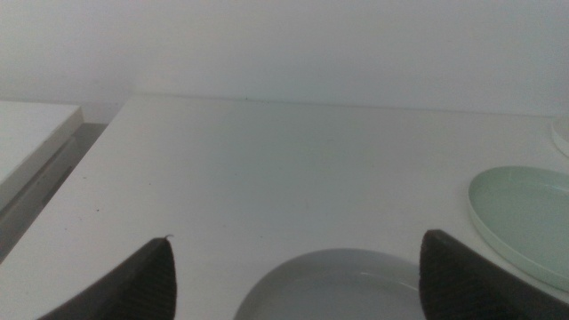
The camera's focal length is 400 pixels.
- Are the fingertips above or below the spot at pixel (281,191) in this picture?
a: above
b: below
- b: below
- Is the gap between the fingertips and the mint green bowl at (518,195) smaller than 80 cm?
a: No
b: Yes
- b: Yes
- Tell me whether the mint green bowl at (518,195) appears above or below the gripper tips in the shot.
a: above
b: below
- a: above
